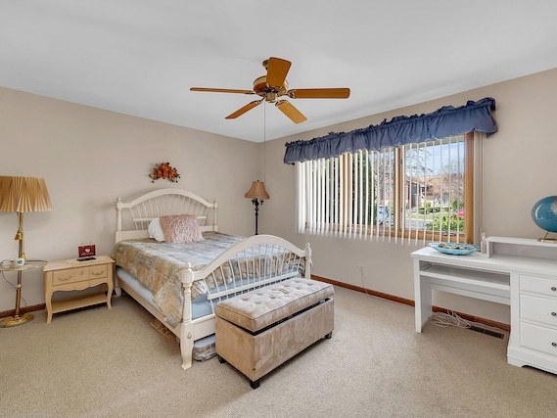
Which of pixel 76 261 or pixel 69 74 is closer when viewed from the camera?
pixel 69 74

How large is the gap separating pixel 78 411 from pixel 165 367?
0.55m

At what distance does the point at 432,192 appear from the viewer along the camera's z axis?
3.02m

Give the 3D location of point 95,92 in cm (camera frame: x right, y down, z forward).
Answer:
(-205, -131, 298)

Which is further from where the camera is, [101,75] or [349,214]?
[349,214]

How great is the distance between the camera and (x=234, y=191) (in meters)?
4.99

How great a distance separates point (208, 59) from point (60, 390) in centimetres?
270

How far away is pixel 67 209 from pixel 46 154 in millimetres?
684

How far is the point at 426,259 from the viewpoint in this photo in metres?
2.49

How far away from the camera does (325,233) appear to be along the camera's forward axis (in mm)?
4145

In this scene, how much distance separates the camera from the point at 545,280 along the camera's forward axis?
1.92 metres

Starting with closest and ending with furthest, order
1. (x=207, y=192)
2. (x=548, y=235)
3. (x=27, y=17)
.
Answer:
1. (x=27, y=17)
2. (x=548, y=235)
3. (x=207, y=192)

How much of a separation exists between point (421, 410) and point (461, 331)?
137cm

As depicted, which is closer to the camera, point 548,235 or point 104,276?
point 548,235

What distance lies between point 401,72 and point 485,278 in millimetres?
2022

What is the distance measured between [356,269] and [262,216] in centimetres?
221

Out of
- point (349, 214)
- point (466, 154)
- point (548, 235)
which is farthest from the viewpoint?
point (349, 214)

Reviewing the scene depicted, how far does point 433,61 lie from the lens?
88.5 inches

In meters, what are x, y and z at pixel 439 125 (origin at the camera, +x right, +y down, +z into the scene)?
(1.77, -0.91, 2.85)

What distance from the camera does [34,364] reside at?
208cm

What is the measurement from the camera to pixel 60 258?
322cm

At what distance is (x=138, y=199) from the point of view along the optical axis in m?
3.76

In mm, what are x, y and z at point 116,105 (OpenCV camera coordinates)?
(-2059, -1316, 3359)
